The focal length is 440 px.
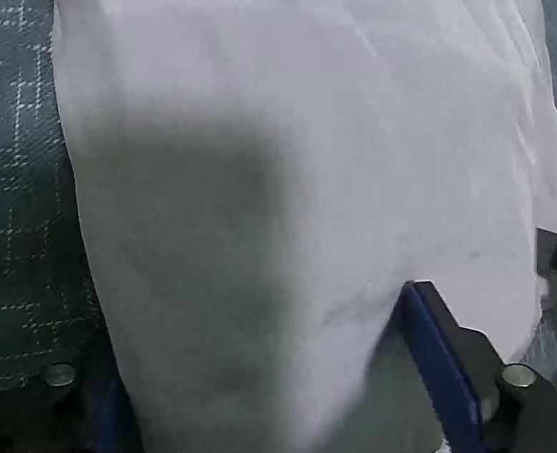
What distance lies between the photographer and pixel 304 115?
0.360ft

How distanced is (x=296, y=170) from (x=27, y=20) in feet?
0.267

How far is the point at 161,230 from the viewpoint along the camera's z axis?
0.098m

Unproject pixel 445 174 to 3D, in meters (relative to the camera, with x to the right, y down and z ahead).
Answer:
(0.054, -0.016, 0.137)

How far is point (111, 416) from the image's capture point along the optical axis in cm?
7.7

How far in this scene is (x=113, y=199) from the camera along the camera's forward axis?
98 millimetres

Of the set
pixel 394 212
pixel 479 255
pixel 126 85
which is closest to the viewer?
pixel 126 85

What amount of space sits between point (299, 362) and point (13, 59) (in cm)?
10.4

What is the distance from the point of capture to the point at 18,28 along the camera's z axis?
0.091 metres

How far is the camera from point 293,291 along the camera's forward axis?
10.5cm

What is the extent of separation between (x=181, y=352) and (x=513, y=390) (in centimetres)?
7.2

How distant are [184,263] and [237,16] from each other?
6.3 centimetres

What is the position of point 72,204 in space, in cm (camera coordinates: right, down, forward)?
(-5.2, -0.4, 10.3)

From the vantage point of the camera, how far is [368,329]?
11.8 centimetres

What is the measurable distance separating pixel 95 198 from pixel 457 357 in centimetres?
8.9

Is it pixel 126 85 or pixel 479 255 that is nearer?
pixel 126 85

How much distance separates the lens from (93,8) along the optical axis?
0.310 feet

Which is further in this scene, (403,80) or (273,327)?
(403,80)

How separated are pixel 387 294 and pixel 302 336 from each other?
0.030 meters

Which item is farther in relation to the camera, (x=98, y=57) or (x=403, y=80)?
(x=403, y=80)

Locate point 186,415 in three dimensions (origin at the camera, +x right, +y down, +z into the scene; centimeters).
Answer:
(-2.2, 4.5, 9.8)

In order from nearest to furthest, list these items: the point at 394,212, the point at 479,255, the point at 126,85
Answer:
the point at 126,85
the point at 394,212
the point at 479,255

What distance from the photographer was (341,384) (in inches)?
4.45
